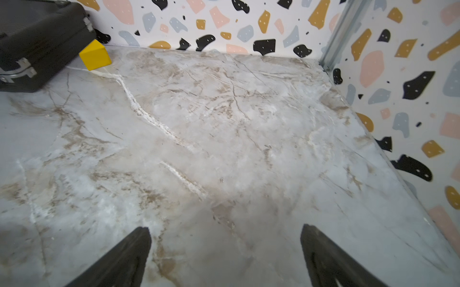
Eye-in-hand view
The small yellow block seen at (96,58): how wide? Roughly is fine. 42 mm
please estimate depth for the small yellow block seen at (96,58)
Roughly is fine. 290 mm
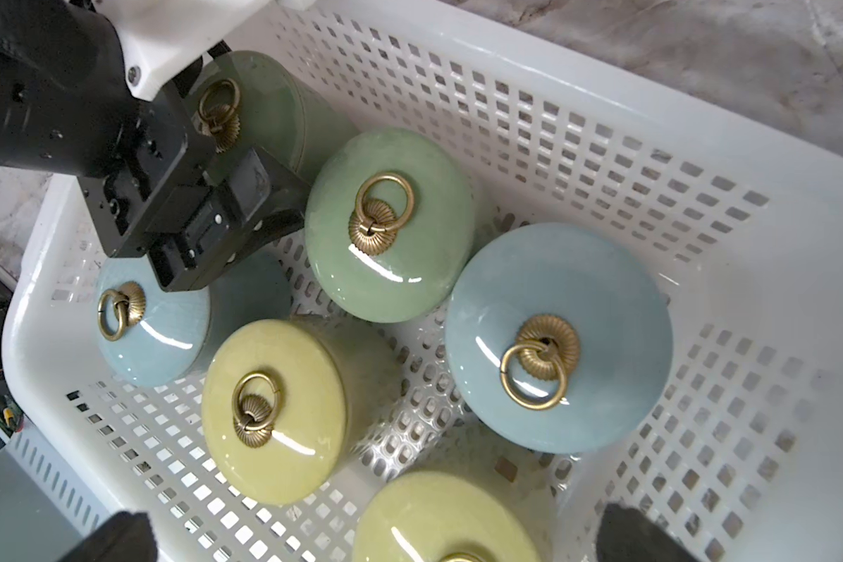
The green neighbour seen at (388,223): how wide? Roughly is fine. 74 mm
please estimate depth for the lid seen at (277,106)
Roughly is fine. 223 mm
